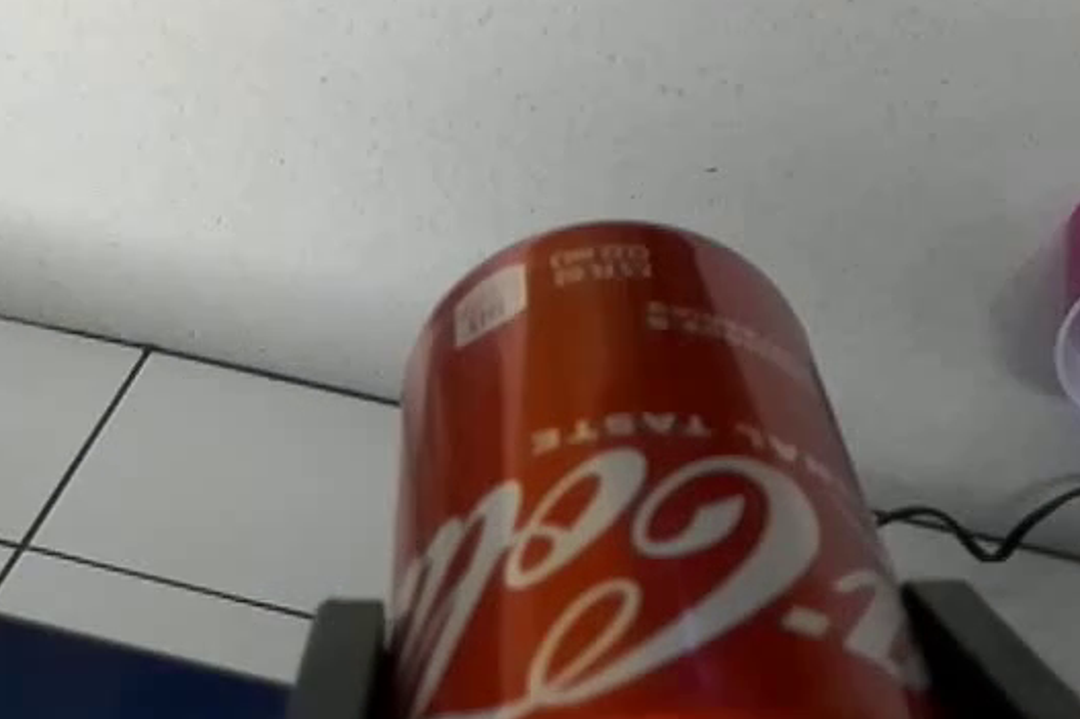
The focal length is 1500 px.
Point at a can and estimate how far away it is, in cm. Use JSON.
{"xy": [646, 611], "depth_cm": 13.8}
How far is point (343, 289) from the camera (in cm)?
89.7
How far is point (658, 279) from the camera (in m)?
0.178
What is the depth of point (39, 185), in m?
0.899
